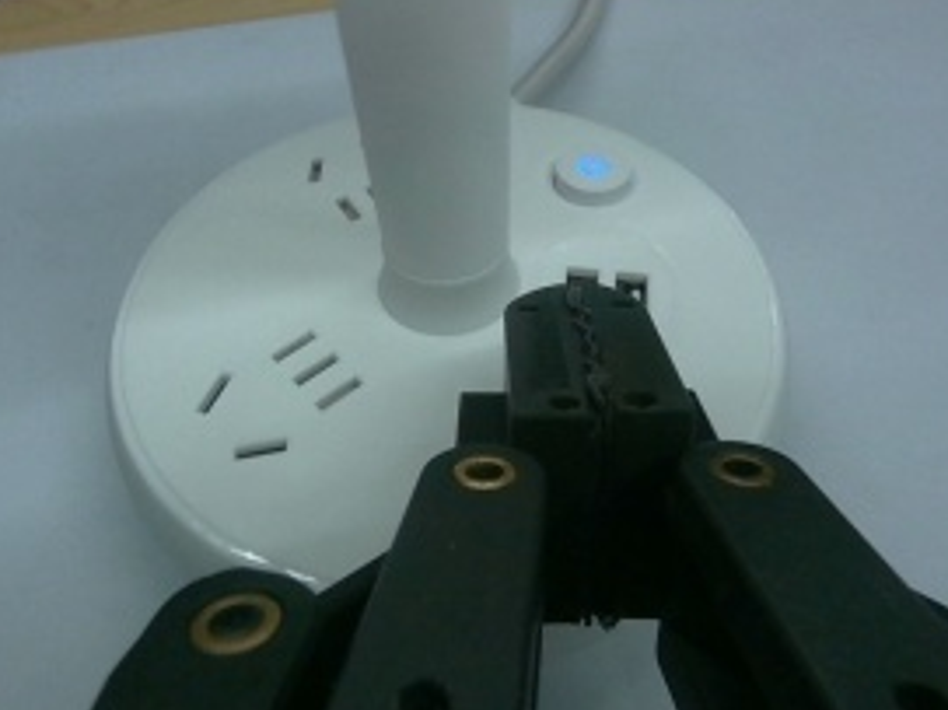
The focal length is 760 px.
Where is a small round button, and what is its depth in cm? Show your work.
Pixel: (592, 173)
Edges: (554, 178), (631, 178)
Size in pixels = 631 - 554 = 77 px
Real size: about 1.5 cm
Distance = focal length * real size / size in pixels = 760 * 1.5 / 77 = 14.8 cm
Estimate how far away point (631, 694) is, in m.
0.118
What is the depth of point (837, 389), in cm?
15.5
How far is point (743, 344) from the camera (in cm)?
12.6
